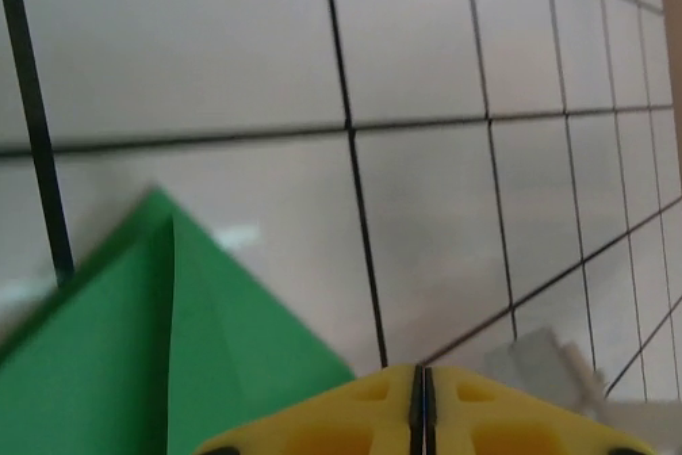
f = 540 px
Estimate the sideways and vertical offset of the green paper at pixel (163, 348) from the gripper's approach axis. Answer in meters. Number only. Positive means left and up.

[0.069, -0.026]

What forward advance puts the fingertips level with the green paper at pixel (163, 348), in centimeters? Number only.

3.8

